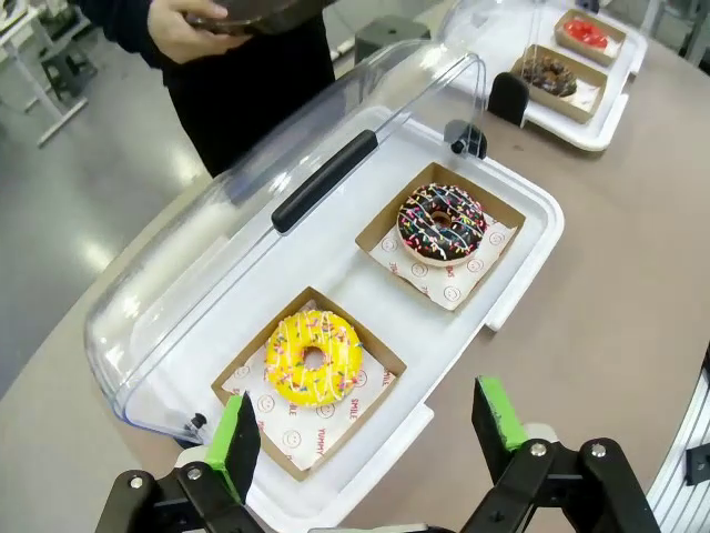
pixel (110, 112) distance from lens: 87 inches.
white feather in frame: No.
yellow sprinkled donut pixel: (314, 356)
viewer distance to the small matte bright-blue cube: Not in the image.
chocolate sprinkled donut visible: Yes.
